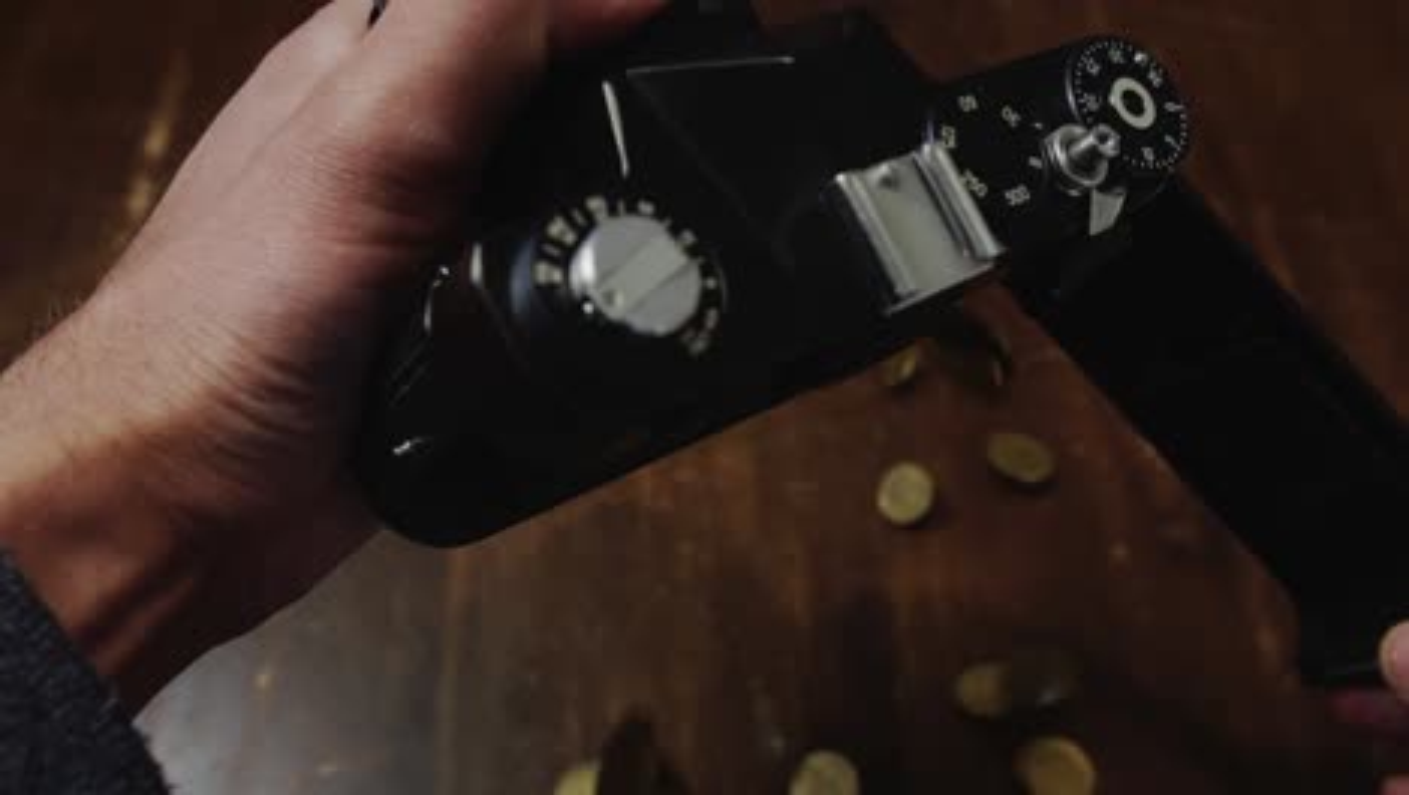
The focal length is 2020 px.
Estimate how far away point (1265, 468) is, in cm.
40.3
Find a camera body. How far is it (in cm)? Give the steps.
Location: (724, 254)
Endpoints: (368, 429), (1145, 55)
Apparent size = sqrt((1145 - 368)^2 + (429 - 55)^2) = 862 px
Actual size: about 13.3 cm
Depth = focal length * actual size / apparent size = 2020 * 13.3 / 862 = 31.2 cm
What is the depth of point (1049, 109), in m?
0.342
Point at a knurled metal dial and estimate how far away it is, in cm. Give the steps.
Location: (630, 272)
Endpoints: (543, 230), (721, 314)
Apparent size = sqrt((721 - 543)^2 + (314 - 230)^2) = 197 px
Actual size: about 2.8 cm
Depth = focal length * actual size / apparent size = 2020 * 2.8 / 197 = 28.7 cm
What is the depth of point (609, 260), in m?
0.280
